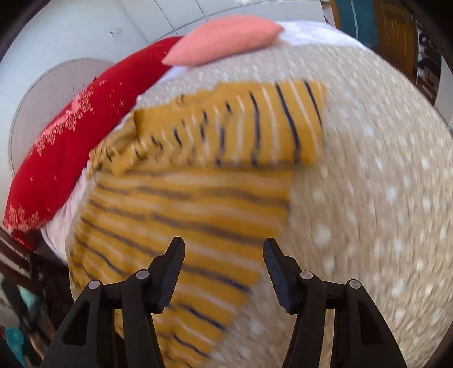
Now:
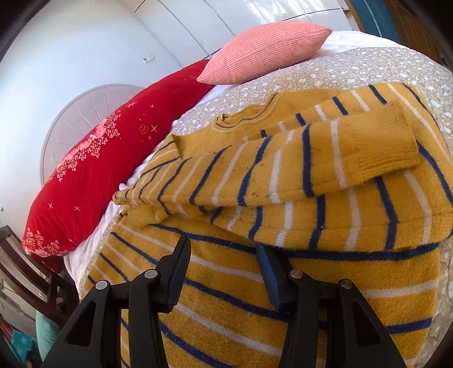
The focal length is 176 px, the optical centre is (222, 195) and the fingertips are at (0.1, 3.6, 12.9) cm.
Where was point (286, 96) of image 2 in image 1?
[229, 84]
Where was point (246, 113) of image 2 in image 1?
[198, 95]
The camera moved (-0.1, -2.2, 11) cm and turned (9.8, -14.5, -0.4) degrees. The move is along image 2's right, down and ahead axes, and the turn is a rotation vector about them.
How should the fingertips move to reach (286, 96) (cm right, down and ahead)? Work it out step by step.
Match in image 1: (229, 84)
Lens distortion: too large to triangulate
Depth ≈ 18.6 cm
Right of the camera ≈ 8.0 cm
Down from the camera ≈ -12.6 cm
Offset = (right, down, depth) − fingertips = (8.0, -12.6, 18.6) − (0.1, 3.6, 12.9) = (7.9, -16.2, 5.7) cm
Between the fingers? no
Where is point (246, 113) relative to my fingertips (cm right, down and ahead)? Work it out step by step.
Match in image 1: (198, 95)
Lens distortion: too large to triangulate
Depth ≈ 23.3 cm
Right of the camera ≈ 3.4 cm
Down from the camera ≈ -12.0 cm
Offset = (right, down, depth) − fingertips = (3.4, -12.0, 23.3) − (0.1, 3.6, 12.9) = (3.3, -15.6, 10.4) cm
Between the fingers? no
